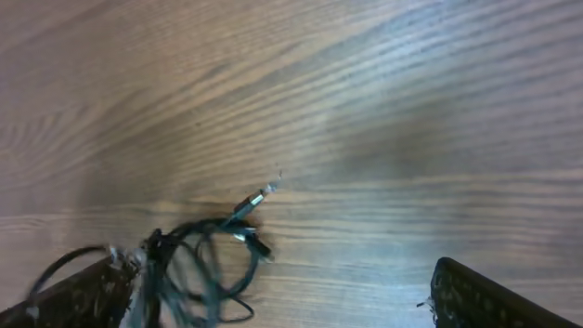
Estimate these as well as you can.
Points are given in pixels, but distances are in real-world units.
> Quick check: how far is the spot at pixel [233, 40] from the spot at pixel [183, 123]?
9.4 centimetres
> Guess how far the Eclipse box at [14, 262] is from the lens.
I don't see the Eclipse box anywhere in the frame.
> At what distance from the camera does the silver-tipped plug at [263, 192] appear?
27.9 centimetres
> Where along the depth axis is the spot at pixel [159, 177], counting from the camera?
31.9 centimetres
